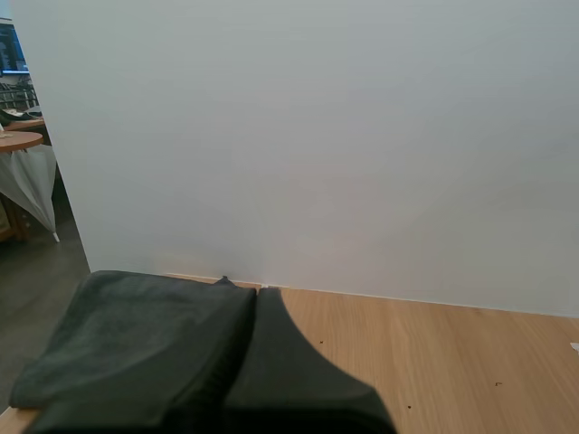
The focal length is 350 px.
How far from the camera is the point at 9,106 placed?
2.60 metres

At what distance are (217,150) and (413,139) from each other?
271mm

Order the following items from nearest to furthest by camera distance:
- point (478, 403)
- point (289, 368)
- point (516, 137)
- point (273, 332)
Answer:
point (289, 368), point (273, 332), point (478, 403), point (516, 137)

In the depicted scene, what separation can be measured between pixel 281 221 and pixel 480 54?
335 mm

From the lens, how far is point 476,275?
526mm

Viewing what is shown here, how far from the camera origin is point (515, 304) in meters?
0.54

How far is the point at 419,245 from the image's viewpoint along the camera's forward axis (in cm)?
52.1

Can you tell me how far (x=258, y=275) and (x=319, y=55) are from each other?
0.35 m

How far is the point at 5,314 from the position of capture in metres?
1.49

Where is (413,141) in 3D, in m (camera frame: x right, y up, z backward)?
(0.156, 0.092, -0.459)

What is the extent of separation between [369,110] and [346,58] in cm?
7.0

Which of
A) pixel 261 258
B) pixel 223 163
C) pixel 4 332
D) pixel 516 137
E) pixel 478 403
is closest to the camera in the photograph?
pixel 478 403

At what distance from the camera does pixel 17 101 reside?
264.4cm

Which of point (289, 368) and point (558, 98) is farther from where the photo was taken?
point (558, 98)

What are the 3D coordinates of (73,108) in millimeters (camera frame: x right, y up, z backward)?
(-328, 154, -520)

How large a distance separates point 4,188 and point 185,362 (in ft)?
8.00

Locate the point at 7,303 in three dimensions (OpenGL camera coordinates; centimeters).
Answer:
(-126.7, -40.4, -154.7)

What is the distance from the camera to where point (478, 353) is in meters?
0.46

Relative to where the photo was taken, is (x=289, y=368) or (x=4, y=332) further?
(x=4, y=332)

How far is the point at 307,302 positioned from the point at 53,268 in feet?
5.83

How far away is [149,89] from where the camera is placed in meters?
0.49

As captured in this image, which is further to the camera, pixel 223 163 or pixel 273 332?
pixel 223 163

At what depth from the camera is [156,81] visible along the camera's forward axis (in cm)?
48.2
